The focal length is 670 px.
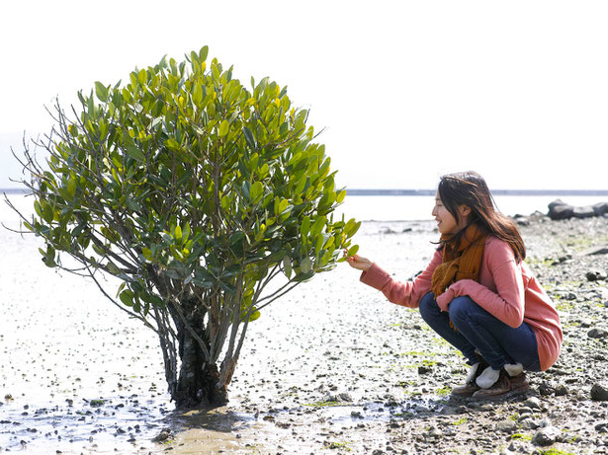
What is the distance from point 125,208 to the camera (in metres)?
4.41

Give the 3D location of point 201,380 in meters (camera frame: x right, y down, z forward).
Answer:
(-0.76, 1.14, 4.97)

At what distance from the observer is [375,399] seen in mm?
5182

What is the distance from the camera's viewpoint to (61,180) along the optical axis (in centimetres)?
447

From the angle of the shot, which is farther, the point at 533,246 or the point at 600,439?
the point at 533,246

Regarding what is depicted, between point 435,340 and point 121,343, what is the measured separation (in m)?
3.50

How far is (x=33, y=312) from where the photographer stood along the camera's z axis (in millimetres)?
9564

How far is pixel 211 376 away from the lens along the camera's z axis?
4945mm

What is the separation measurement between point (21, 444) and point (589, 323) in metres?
5.59

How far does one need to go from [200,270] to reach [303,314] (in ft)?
17.2

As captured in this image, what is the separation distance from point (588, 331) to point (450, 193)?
10.1ft

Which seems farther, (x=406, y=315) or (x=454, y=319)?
(x=406, y=315)

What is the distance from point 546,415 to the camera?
437 centimetres

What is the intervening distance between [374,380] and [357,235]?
1761cm

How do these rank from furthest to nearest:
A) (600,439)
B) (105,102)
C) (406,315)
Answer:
(406,315)
(105,102)
(600,439)

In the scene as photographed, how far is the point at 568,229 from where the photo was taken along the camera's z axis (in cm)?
2158

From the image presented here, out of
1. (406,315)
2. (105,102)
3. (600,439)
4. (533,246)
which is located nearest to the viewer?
(600,439)

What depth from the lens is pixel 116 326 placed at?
859 centimetres

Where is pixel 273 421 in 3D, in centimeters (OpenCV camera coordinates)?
(-22, 138, 473)

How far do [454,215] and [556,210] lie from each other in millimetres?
23541

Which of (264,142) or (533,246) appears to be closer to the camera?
(264,142)

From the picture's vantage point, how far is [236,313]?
4665 millimetres

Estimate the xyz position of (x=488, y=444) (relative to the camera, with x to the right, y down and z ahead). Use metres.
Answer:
(1.09, 1.28, 3.93)
